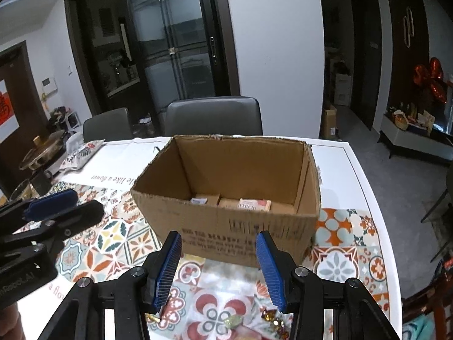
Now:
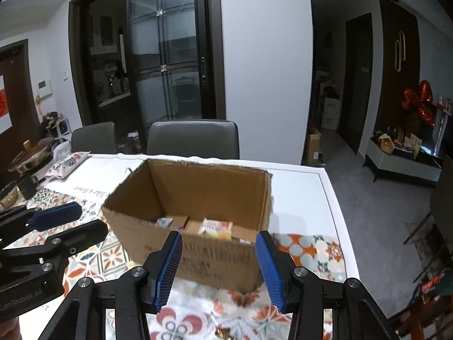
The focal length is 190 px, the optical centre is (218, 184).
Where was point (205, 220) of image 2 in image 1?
[241, 199]
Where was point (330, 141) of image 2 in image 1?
[344, 117]
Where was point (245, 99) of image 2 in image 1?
[258, 76]
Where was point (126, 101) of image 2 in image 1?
[134, 88]
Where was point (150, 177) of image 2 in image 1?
[179, 155]
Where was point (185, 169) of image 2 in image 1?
[217, 144]
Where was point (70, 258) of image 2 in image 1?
[94, 251]
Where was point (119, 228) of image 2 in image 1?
[152, 211]
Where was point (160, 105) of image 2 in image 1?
[171, 89]
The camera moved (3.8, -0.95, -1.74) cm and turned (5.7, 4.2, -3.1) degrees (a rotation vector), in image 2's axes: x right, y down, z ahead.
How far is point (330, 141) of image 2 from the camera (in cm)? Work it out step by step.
Same point in image 1: (344, 117)
Lens distortion: too large to triangulate
Depth ≈ 246.3 cm
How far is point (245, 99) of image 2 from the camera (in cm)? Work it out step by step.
Same point in image 1: (258, 76)
Lens distortion: too large to triangulate
Depth ≈ 119.9 cm
